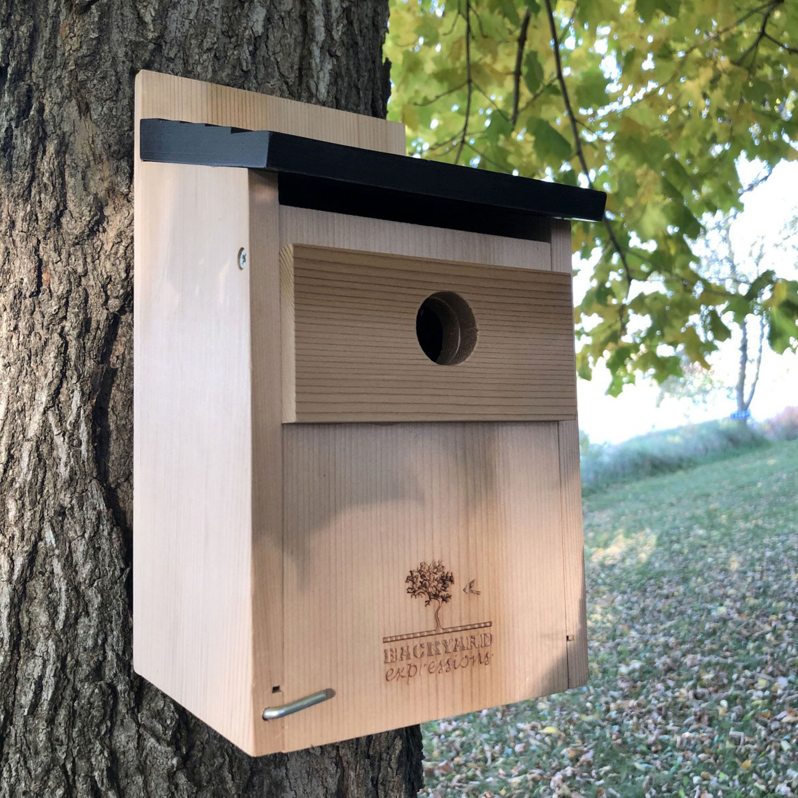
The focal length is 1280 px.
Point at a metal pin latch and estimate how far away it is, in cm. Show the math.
Pixel: (298, 705)
Edges: (263, 717), (334, 691)
Span in pixels = √((334 − 263)² + (717 − 691)²) = 76 px
Real span ≈ 3.5 cm
Distance from the camera = focal length × real span ÷ span in pixels = 1280 × 3.5 ÷ 76 = 58.9 cm
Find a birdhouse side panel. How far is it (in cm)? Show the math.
Pixel: (193, 442)
Edges: (189, 167), (201, 717)
Span in pixels = √((201 − 189)² + (717 − 167)²) = 550 px
Real span ≈ 28.2 cm
Distance from the camera = focal length × real span ÷ span in pixels = 1280 × 28.2 ÷ 550 = 65.6 cm
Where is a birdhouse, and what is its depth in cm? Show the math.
Pixel: (349, 421)
Edges: (301, 105), (392, 728)
Span in pixels = √((392 − 301)² + (728 − 105)²) = 630 px
Real span ≈ 31.5 cm
Distance from the camera = focal length × real span ÷ span in pixels = 1280 × 31.5 ÷ 630 = 64.0 cm
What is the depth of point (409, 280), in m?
0.631
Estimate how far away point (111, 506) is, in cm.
74.7
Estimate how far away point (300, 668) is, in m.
0.605
